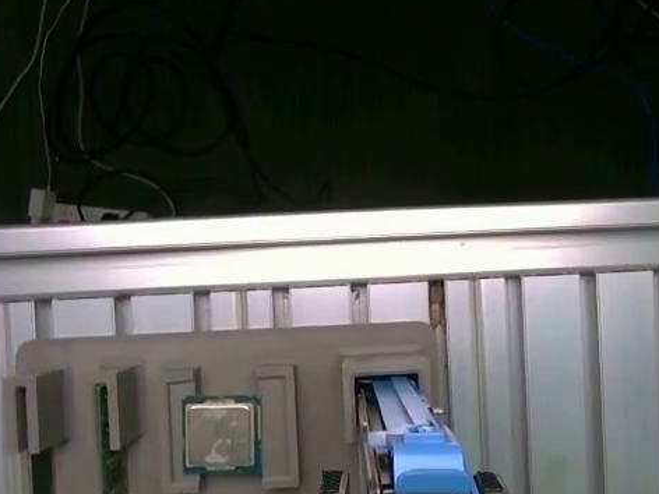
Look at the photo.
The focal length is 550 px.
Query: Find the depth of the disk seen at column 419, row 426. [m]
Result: About 0.164 metres.
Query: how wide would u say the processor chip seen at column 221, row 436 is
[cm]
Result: 3.7 centimetres or so.
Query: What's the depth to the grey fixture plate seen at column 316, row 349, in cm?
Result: 27.4 centimetres or so.
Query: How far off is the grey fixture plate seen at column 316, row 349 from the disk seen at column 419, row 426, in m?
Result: Somewhere around 0.119 metres.
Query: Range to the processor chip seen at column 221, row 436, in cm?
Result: Close to 26.0 centimetres.
